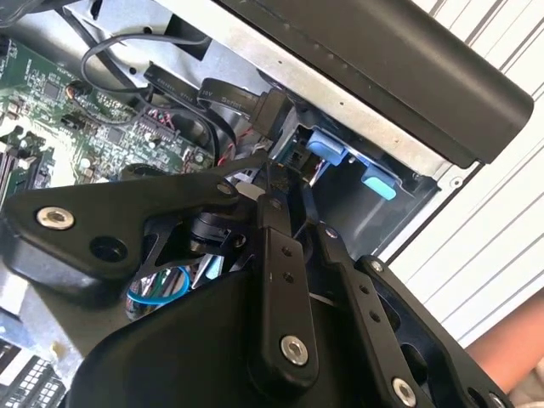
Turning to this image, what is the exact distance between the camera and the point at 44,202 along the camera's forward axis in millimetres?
70

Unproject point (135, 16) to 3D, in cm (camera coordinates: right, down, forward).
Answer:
(-7.3, -10.0, 17.9)

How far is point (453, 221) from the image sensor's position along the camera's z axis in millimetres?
341

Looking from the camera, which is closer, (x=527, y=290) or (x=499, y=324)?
(x=527, y=290)

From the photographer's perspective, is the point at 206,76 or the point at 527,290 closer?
the point at 206,76

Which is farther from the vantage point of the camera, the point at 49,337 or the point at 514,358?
the point at 514,358

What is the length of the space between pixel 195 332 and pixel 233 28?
0.103 meters

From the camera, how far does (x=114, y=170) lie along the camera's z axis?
0.304 m

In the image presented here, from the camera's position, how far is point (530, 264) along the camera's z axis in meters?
0.364

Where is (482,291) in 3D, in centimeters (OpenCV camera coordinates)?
(24.2, 10.2, 38.1)

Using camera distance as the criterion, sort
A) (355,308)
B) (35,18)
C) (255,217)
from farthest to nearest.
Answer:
(35,18)
(255,217)
(355,308)

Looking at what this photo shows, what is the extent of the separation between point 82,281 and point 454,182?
14.2cm

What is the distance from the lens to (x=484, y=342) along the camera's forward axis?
48.3 cm

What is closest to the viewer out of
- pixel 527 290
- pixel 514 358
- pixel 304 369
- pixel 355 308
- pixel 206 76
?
pixel 304 369

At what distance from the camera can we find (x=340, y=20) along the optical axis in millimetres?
118

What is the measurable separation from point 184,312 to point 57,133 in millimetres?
289

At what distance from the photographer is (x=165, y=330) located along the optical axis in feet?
0.212

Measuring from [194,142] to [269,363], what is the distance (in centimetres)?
25.7

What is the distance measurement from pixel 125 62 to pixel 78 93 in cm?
4.5

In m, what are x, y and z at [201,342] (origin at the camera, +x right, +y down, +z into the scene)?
(-0.014, 0.027, 0.066)

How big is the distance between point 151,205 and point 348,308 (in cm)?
5.7

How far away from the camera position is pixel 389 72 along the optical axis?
125 mm

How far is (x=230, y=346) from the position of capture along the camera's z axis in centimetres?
6.8
